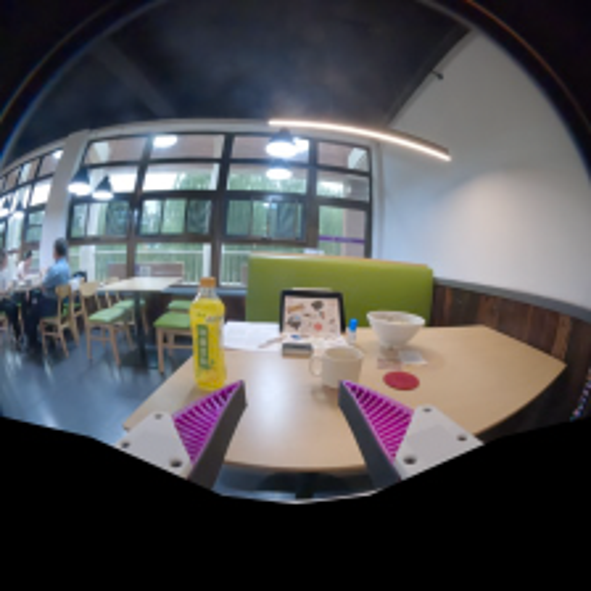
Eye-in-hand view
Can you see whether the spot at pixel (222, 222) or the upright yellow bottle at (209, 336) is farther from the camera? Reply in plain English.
In terms of distance to the camera, between the spot at pixel (222, 222) and the upright yellow bottle at (209, 336) the larger belongs to the spot at pixel (222, 222).
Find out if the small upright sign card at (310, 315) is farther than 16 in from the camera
Yes
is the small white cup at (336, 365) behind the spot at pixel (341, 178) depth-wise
No
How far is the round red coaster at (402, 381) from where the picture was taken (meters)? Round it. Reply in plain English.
The z-distance from the camera to the round red coaster at (402, 381) is 0.48 m.
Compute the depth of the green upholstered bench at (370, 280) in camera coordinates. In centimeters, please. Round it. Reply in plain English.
From the viewpoint of this photo, the green upholstered bench at (370, 280) is 152 cm away.
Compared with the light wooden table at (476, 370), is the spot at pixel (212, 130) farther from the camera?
Yes
